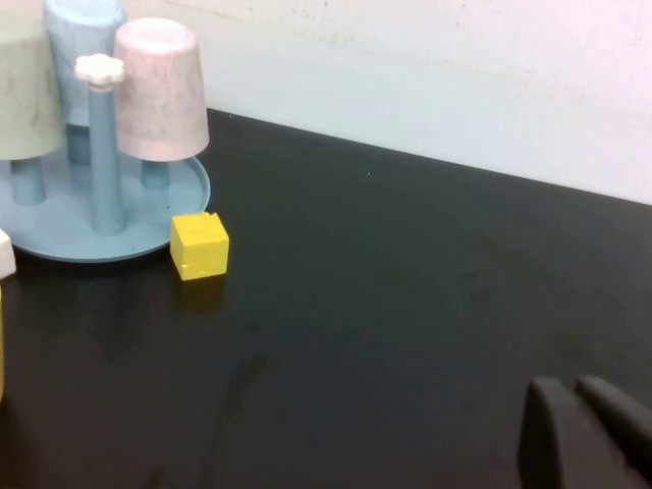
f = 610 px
Operator: What's the z-distance of the yellow block at pixel (200, 245) from the camera?
Robot: Depth: 16.5 inches.
Operator: Compare the surface at (156, 450) with the surface at (341, 181): which one is closer to the camera?
Robot: It looks like the surface at (156, 450) is nearer.
Operator: Give me the depth of the surface at (392, 201).
Robot: The camera is 21.7 inches from the surface at (392, 201).
Operator: How far is the yellow block at pixel (200, 245) to the surface at (156, 450)?
Robot: 5.6 inches or so.
Operator: From where this photo was taken, how far away is the surface at (634, 339)?
Robot: That's 18.7 inches.
Operator: Depth comparison between the surface at (460, 300) and the surface at (229, 111): which is farther?
Robot: That would be the surface at (229, 111).
